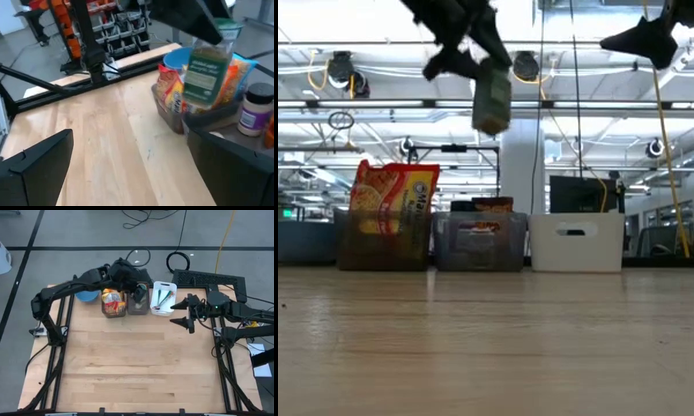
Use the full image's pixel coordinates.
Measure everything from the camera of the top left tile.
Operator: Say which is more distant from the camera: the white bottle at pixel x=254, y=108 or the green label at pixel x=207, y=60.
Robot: I'd go with the white bottle.
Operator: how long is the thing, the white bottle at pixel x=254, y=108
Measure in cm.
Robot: Roughly 12 centimeters.
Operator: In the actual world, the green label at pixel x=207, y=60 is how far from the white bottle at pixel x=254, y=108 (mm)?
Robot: About 230 millimeters, straight-line.
